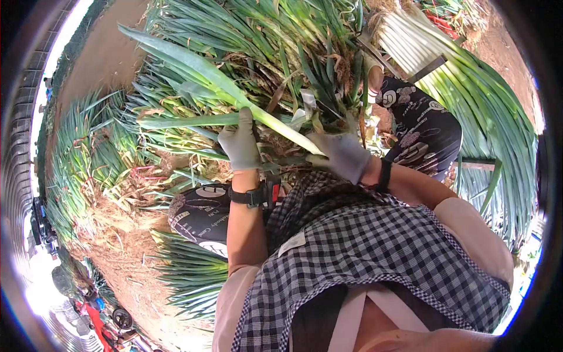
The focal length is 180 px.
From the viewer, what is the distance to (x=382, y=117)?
68.2cm

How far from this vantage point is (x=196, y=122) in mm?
316

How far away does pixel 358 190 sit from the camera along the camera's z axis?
37.1cm

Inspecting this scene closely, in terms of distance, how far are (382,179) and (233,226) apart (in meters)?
0.349

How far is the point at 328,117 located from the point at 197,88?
0.434 meters

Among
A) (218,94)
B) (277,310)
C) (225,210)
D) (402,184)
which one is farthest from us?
(225,210)

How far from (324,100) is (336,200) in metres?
0.374

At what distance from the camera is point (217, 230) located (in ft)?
1.266

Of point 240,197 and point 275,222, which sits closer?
point 240,197

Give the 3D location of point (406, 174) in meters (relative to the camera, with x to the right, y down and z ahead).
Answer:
(0.247, -0.002, 0.278)

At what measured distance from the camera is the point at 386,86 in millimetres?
487

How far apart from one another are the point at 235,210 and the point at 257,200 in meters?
0.049

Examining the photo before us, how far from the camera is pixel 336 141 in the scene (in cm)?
30.8

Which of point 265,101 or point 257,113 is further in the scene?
point 265,101

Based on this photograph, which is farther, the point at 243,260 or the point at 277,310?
the point at 243,260

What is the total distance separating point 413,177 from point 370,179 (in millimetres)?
93

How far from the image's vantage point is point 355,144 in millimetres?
298

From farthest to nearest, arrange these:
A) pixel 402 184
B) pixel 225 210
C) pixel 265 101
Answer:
pixel 265 101 > pixel 225 210 > pixel 402 184

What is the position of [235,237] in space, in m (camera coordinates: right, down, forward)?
(-0.083, 0.125, 0.344)

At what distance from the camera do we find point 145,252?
1.012 m

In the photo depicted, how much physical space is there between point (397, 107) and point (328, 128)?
254 millimetres

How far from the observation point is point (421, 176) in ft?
0.877

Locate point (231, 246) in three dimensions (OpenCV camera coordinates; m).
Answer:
(-0.093, 0.149, 0.348)
